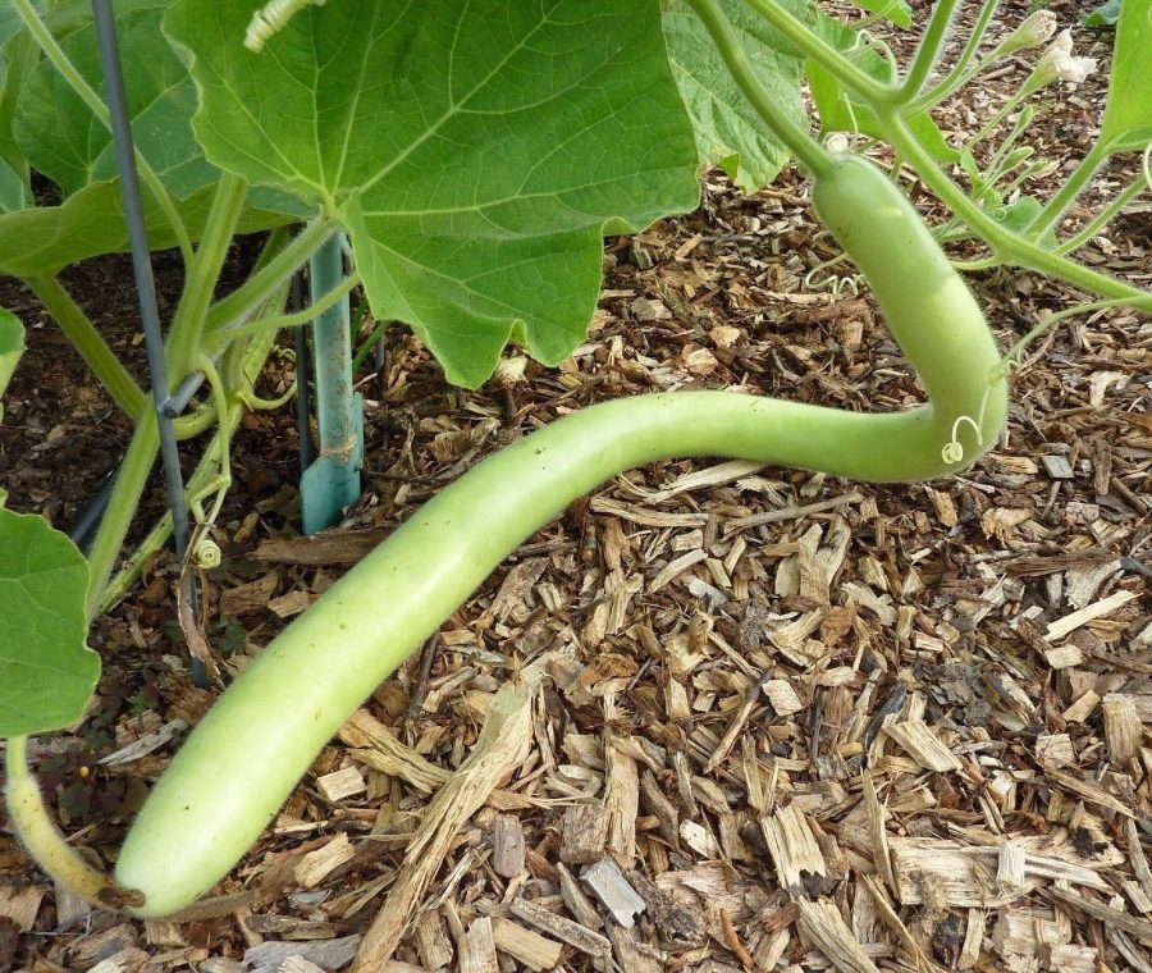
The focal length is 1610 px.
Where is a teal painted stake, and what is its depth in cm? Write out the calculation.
Location: (333, 400)
Endpoints: (330, 525), (336, 233)
Span in the image = sqrt((336 - 330)^2 + (525 - 233)^2) = 292 px
Real span: about 18.9 cm
Depth = focal length * real span / span in the image = 1610 * 18.9 / 292 = 104.2 cm
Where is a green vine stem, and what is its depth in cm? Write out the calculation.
Location: (176, 373)
Endpoints: (91, 615), (237, 177)
Span in the image = sqrt((237 - 91)^2 + (615 - 177)^2) = 462 px
Real span: about 25.4 cm
Depth = focal length * real span / span in the image = 1610 * 25.4 / 462 = 88.5 cm
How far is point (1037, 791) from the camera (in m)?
0.962
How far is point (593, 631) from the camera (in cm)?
103.1
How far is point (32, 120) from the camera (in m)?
0.910
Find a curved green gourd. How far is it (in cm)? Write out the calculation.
Location: (525, 502)
Endpoints: (115, 873), (954, 278)
Span in the image = sqrt((954 - 115)^2 + (873 - 278)^2) = 1029 px
Real span: about 60.8 cm
Depth = focal length * real span / span in the image = 1610 * 60.8 / 1029 = 95.1 cm
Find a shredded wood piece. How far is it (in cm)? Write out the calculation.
Location: (970, 873)
Endpoints: (894, 871), (1101, 878)
Span in the image = sqrt((1101 - 894)^2 + (878 - 871)^2) = 207 px
Real span: about 11.8 cm
Depth = focal length * real span / span in the image = 1610 * 11.8 / 207 = 91.8 cm
